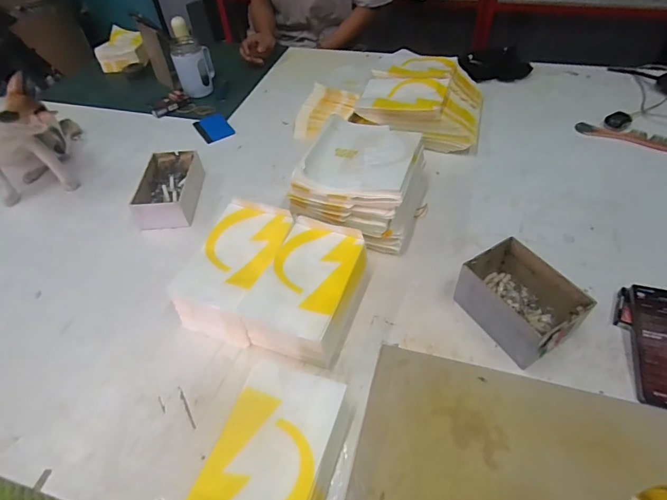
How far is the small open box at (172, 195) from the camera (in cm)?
77.0
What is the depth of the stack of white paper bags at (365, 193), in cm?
70.6
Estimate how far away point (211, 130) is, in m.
0.96
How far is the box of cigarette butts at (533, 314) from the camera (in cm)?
55.3
